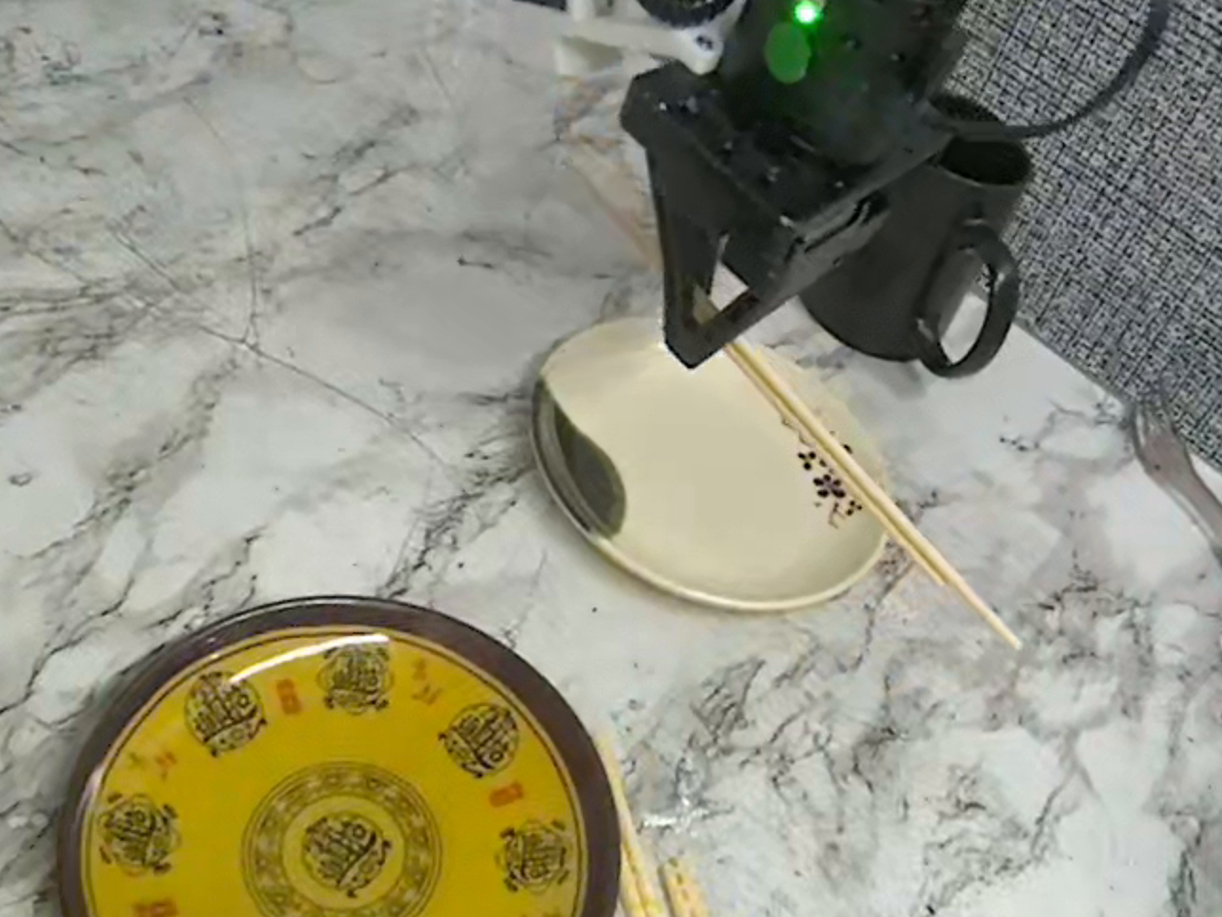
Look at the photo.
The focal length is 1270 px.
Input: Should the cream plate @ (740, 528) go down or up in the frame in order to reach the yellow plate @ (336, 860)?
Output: Down
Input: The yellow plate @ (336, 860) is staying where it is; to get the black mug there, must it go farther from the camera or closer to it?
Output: Closer
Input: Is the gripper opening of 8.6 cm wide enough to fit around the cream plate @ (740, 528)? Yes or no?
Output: No
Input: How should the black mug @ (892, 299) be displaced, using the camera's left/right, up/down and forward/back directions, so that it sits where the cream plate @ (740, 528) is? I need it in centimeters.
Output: Left 7.4 cm / down 9.5 cm / back 9.3 cm
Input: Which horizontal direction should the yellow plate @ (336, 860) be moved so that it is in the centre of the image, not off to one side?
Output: Right
